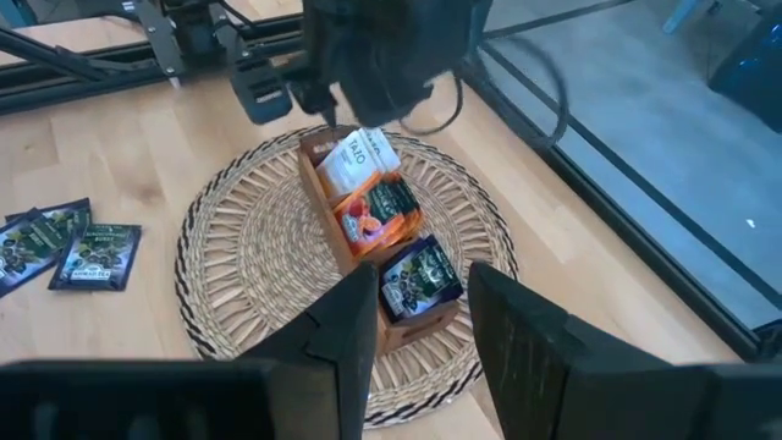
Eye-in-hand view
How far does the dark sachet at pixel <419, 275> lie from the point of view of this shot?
The dark sachet at pixel <419, 275> has a depth from the camera of 38.4 cm.
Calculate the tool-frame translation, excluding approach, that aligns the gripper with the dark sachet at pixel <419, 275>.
The in-plane displacement from the gripper axis to the dark sachet at pixel <419, 275> amounts to 1.5 cm right and 12.9 cm down.
